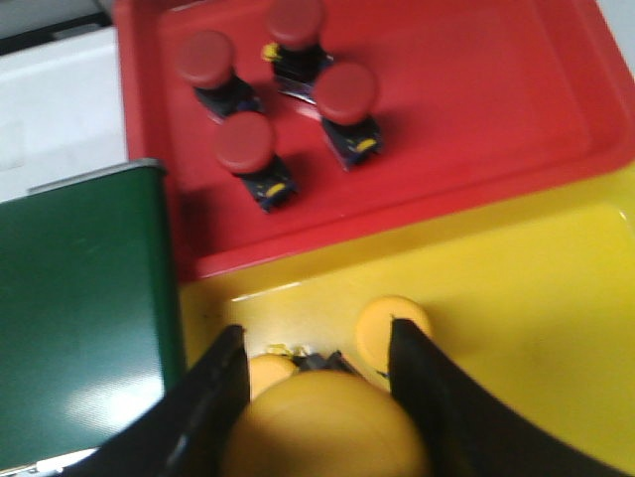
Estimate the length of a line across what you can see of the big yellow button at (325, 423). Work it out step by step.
Actual size ≈ 3.1 cm
Edge pixels: (236, 423), (412, 423)
Size in the image = 412 - 236 = 176 px
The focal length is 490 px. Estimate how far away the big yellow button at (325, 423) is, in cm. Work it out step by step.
Depth = focal length × actual size / size in the image = 490 × 3.1 / 176 = 8.6 cm
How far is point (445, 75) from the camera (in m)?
0.364
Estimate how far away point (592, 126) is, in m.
0.329
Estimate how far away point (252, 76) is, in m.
0.383
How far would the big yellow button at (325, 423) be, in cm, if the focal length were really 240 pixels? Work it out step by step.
Depth = focal length × actual size / size in the image = 240 × 3.1 / 176 = 4.2 cm
